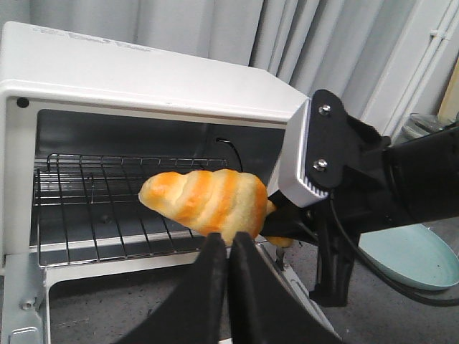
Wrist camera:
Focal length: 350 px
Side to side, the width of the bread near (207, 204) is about 0.062 metres.
